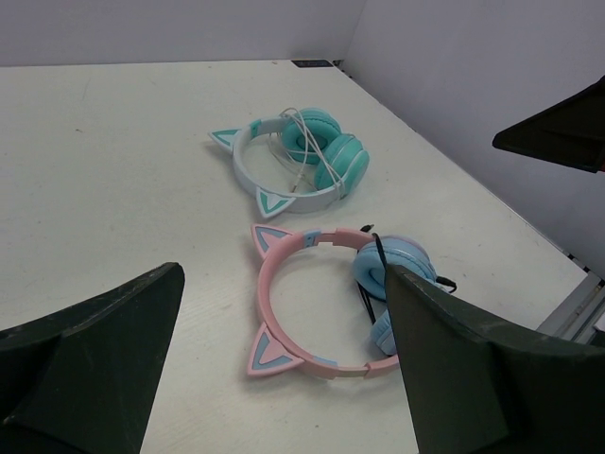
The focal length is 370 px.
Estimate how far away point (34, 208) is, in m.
0.392
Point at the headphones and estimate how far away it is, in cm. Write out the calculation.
Position in the image: (314, 141)
Endpoints: (238, 179), (359, 141)
Apparent span = √((359 − 238)² + (179 − 141)²) = 127 px
True span ≈ 17.7 cm
Depth = focal length × true span / apparent span = 370 × 17.7 / 127 = 51.6 cm
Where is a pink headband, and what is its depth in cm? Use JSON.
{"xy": [276, 354], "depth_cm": 33.4}
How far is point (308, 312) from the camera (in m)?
0.402
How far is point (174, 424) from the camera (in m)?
0.296
